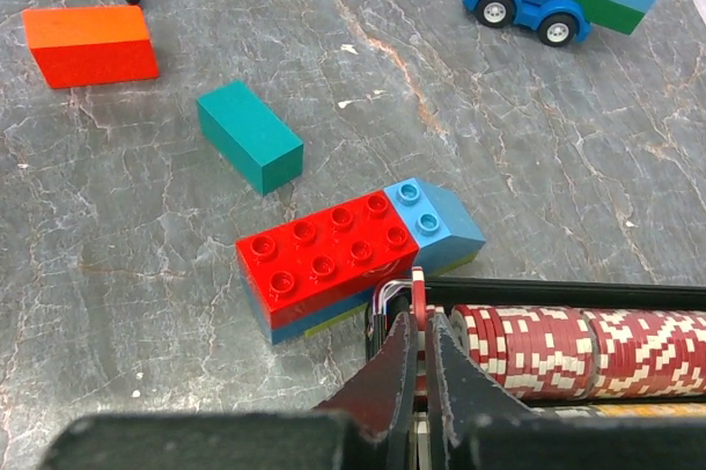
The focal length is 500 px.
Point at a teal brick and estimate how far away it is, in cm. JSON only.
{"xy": [248, 133], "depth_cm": 23.5}
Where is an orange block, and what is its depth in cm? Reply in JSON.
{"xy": [92, 49], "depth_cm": 23.8}
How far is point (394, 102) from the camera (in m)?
0.302
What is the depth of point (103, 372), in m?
0.196
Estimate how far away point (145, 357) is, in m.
0.203
